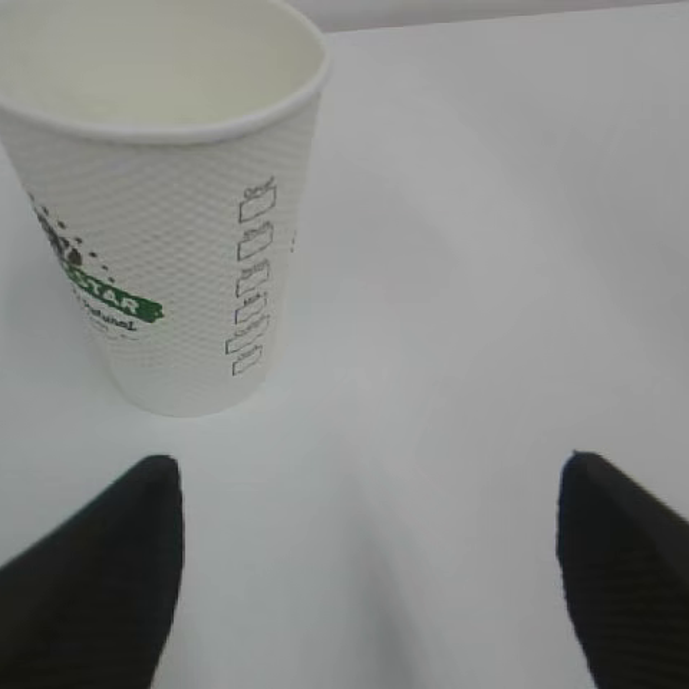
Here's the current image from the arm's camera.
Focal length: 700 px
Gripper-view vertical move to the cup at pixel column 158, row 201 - up
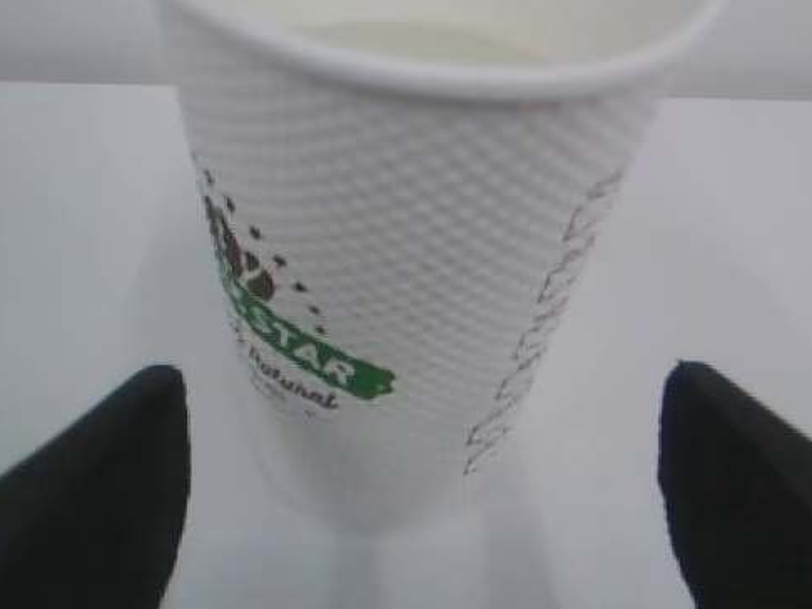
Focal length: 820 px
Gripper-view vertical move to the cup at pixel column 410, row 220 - up
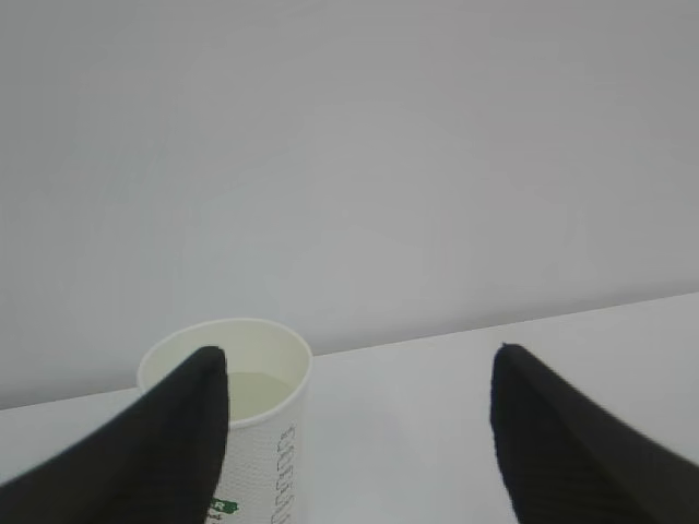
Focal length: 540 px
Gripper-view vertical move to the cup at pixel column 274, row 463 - down
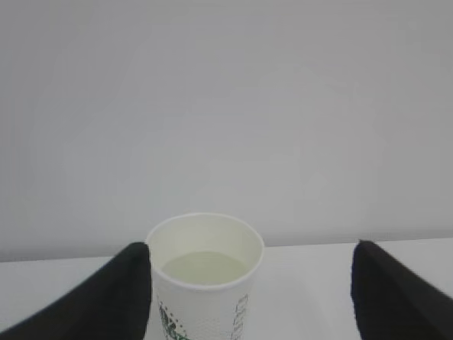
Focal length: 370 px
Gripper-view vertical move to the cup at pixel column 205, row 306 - down
